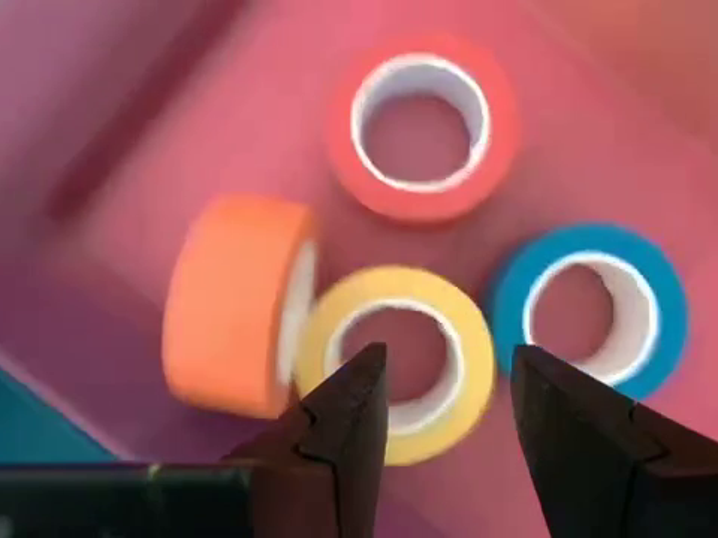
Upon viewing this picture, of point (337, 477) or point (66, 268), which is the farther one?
point (66, 268)

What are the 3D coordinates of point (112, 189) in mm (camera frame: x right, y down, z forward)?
(-86, -28, 178)

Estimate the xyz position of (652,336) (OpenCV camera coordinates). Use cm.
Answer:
(9.2, 2.1, 14.4)

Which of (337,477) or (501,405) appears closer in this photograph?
(337,477)

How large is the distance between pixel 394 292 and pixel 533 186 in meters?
0.067

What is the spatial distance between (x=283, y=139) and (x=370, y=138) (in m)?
0.031

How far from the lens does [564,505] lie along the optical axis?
3.00 inches

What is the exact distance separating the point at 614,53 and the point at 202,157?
15.2 cm

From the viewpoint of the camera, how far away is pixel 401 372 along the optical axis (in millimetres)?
174

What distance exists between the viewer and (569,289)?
0.552 feet

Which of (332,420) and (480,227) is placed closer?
(332,420)

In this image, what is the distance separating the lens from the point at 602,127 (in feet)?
0.546

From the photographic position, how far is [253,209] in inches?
5.64

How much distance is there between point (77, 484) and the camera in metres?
0.038

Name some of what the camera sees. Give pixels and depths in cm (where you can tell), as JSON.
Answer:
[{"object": "blue roll", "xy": [588, 311], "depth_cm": 16.8}, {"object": "orange roll", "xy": [226, 301], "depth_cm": 13.3}, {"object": "red roll", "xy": [421, 126], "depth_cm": 17.3}, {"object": "yellow roll", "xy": [397, 359]}]

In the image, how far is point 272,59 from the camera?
176 mm

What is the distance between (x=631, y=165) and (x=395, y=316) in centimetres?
10.1

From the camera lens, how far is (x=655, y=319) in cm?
14.4
